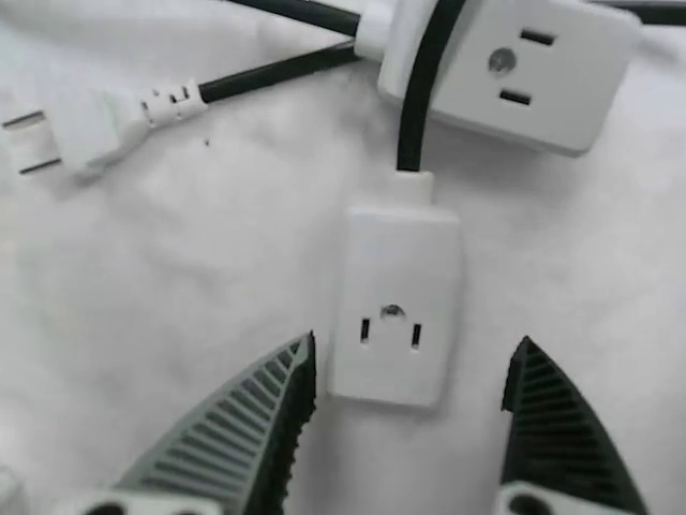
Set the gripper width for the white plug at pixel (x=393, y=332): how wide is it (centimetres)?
2.8 centimeters.
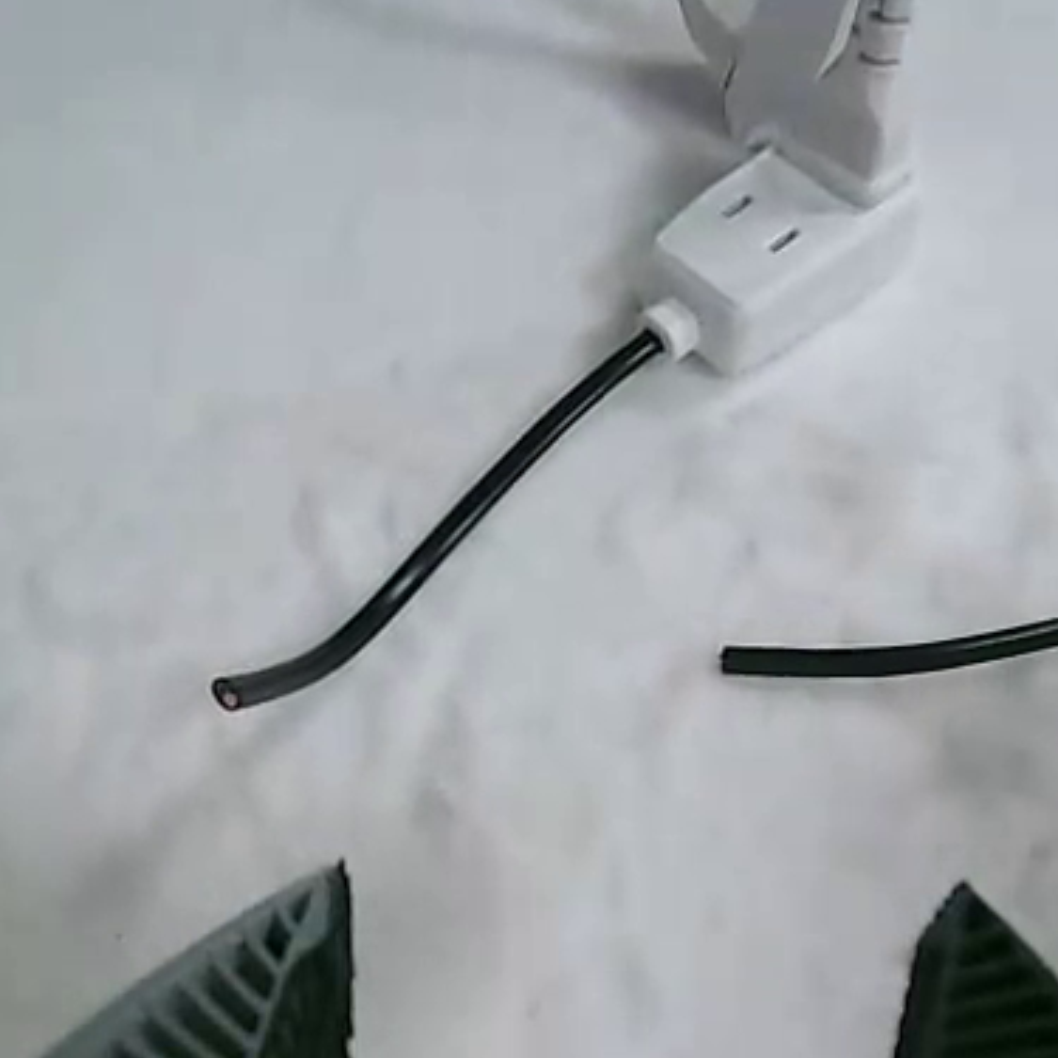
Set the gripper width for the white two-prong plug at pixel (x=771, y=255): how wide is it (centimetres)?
4.0 centimeters.
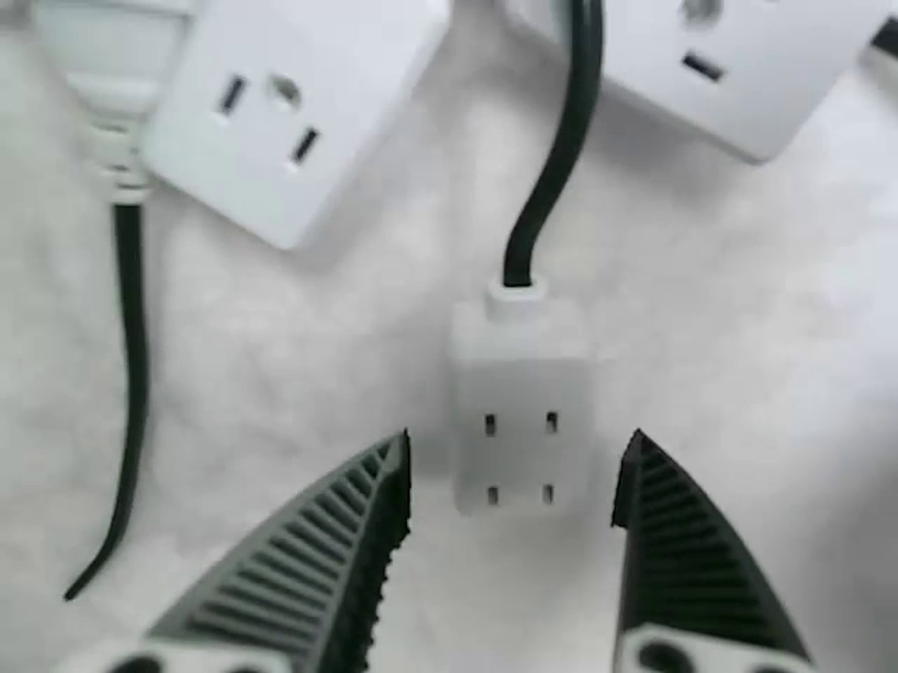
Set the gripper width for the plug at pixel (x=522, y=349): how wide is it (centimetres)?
2.3 centimeters.
